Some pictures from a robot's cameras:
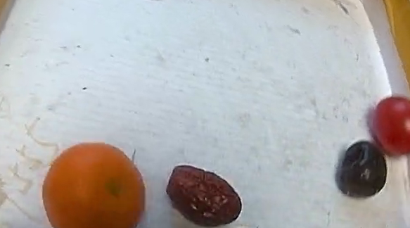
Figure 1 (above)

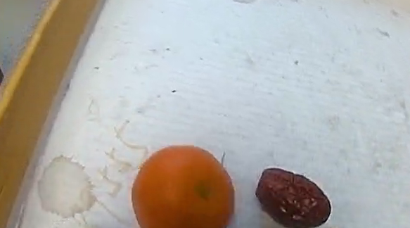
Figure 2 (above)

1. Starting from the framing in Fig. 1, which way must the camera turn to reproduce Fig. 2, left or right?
Left
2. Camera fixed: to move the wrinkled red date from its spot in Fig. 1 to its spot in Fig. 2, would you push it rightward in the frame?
Yes
